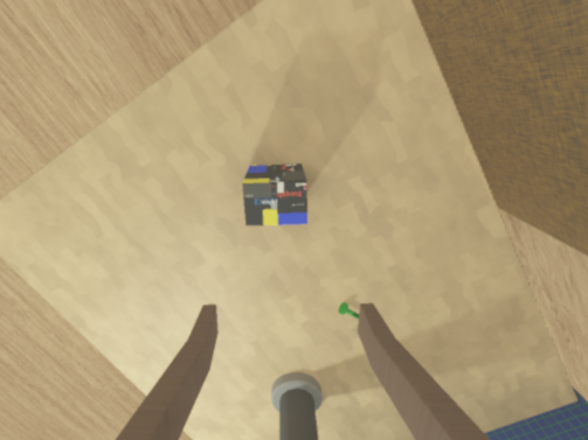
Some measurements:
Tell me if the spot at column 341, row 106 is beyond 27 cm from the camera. Yep
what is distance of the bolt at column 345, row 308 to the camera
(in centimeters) Depth: 48 cm.
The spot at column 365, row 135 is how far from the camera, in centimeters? It's 40 cm away.
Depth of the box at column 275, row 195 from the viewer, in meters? Depth: 0.34 m.
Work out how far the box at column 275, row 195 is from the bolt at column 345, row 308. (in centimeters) Just about 24 cm.
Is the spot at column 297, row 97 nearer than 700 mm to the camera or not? Yep
